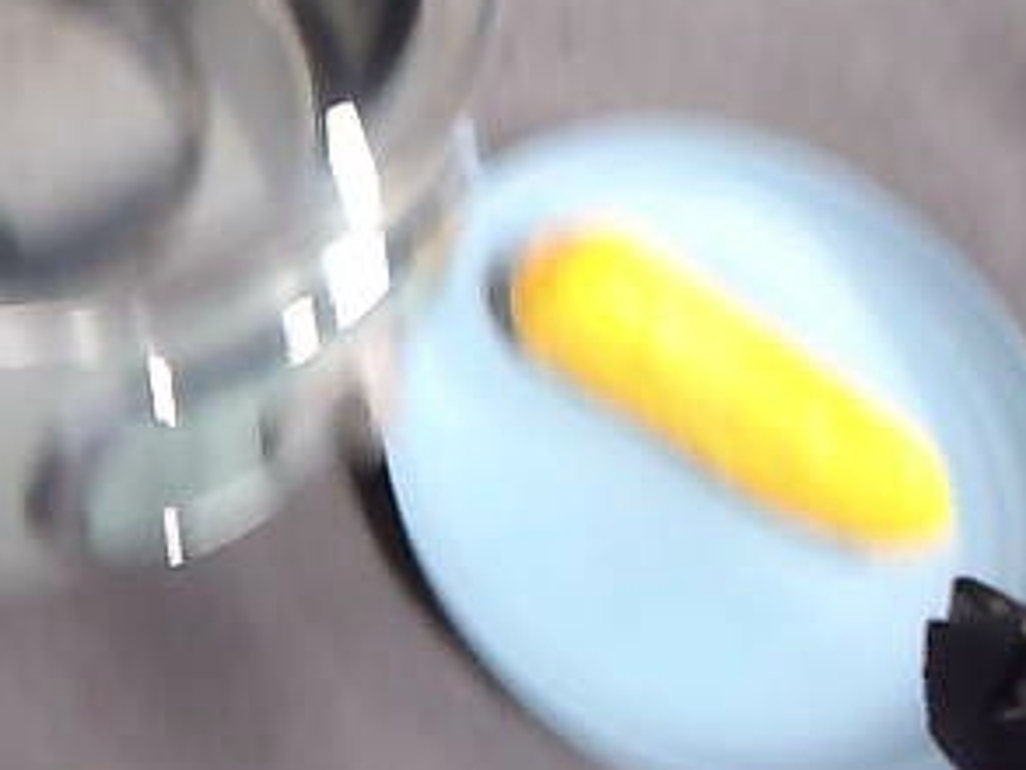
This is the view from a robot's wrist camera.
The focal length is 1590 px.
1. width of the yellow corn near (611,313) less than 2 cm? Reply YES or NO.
NO
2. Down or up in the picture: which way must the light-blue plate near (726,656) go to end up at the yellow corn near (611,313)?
Up
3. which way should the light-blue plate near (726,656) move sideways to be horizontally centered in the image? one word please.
Left
